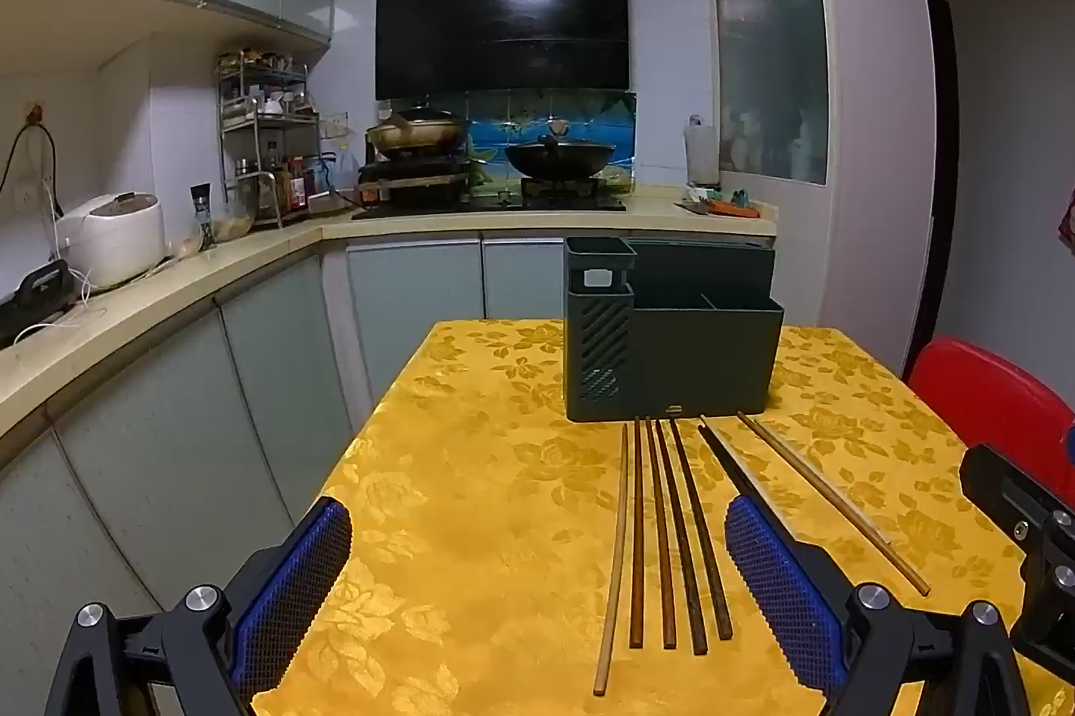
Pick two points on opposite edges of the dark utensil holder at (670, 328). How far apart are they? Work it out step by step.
Real size ≈ 16.7 cm
Edge pixels: (674, 242), (674, 416)
Size in the image = 416 − 242 = 174 px
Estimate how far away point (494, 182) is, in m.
1.55
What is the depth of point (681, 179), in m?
1.52
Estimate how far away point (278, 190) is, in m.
1.15
